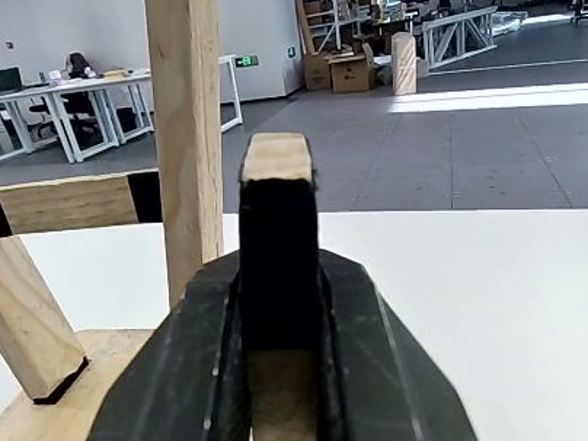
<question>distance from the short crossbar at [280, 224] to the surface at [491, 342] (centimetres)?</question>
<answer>About 24.9 centimetres</answer>
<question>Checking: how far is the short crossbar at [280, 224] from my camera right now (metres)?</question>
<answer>About 0.070 metres</answer>
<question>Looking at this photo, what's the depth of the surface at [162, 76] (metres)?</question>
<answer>About 0.172 metres</answer>
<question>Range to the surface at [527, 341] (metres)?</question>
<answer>About 0.269 metres</answer>
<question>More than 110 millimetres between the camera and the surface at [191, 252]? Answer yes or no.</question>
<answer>Yes</answer>
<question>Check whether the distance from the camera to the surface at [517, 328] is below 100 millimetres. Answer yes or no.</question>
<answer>No</answer>
